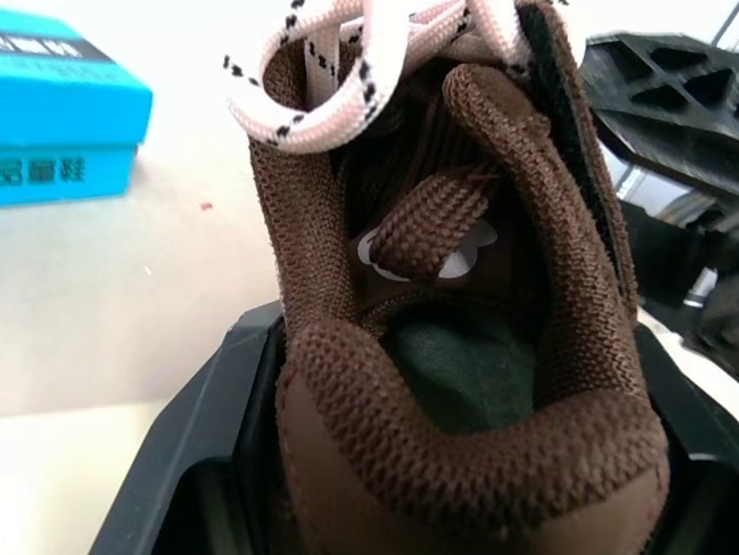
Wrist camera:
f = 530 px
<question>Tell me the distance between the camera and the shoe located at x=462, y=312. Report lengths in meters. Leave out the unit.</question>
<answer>0.081</answer>
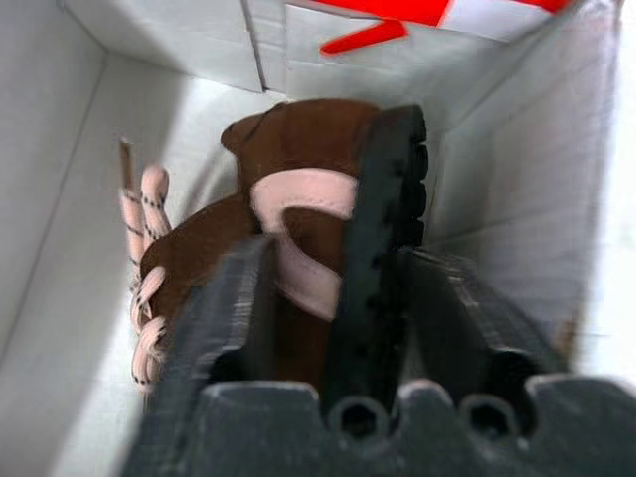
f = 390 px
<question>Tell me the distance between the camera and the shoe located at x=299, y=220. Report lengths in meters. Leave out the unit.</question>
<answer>0.101</answer>
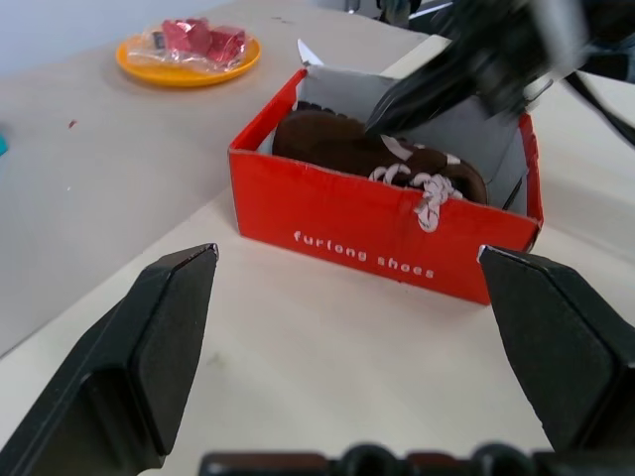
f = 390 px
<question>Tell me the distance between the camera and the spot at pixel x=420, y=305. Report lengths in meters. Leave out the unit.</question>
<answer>0.255</answer>
